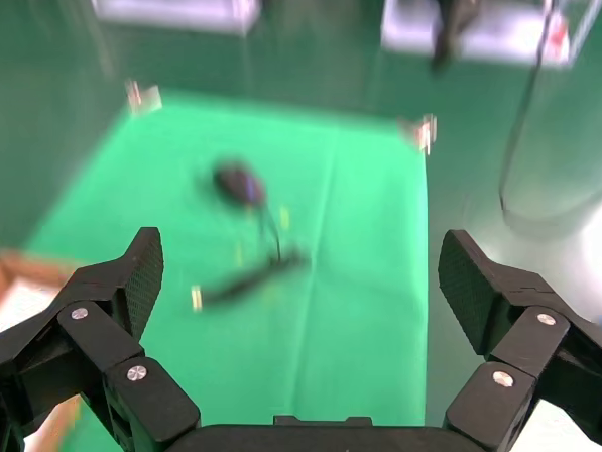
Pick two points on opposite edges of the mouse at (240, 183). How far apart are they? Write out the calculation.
Physical size ≈ 5.6 cm
Edges: (227, 197), (252, 172)
Size in the image = √((252 - 227)² + (197 - 172)²) = 35 px
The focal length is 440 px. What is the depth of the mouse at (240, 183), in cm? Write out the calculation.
Depth = focal length · physical size / size in the image = 440 · 5.6 / 35 = 70.4 cm
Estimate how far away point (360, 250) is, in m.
0.606
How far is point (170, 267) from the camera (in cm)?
58.9
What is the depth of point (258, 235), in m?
0.623
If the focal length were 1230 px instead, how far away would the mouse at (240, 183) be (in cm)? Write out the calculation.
Depth = focal length · physical size / size in the image = 1230 · 5.6 / 35 = 196.8 cm
